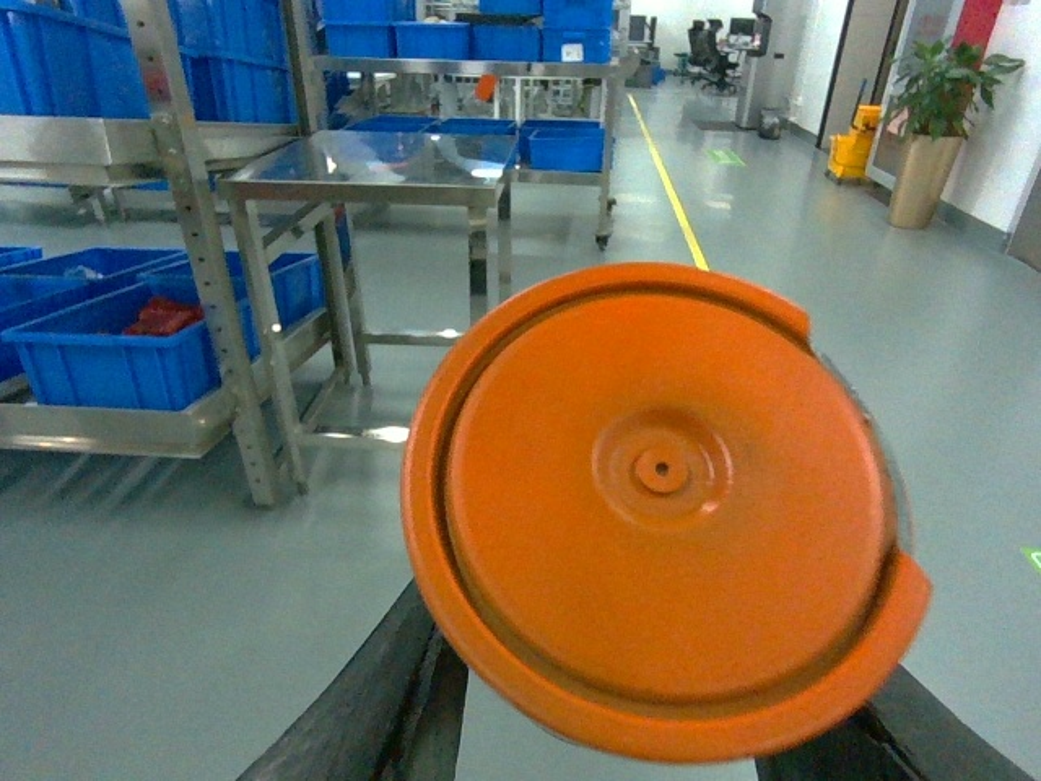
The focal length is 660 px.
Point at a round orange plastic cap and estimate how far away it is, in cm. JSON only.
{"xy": [648, 488], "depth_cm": 6.7}
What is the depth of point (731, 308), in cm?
6.8
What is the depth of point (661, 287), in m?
0.07
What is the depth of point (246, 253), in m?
1.31
